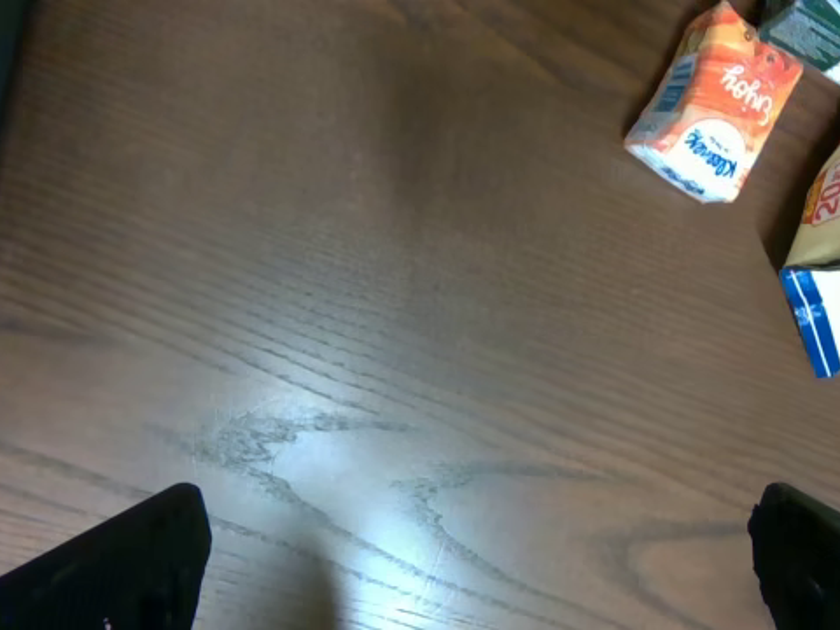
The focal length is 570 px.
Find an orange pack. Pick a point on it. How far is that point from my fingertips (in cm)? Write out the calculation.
Where the fingertips would meet: pixel (468, 517), depth ≈ 9.5 cm
Orange pack: pixel (699, 133), depth ≈ 24.6 cm
Ahead = object depth - fingertip depth = 24.6 - 9.5 = 15.1 cm
Right of the fingertips ≈ 9.9 cm
Down from the fingertips ≈ -11.3 cm
Total distance = √(ahead² + right² + down²) = √(15.1² + 9.9² + (-11.3)²) = 21.3 cm
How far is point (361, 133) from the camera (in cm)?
25.9
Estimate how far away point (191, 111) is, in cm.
24.8
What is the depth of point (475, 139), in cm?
26.7
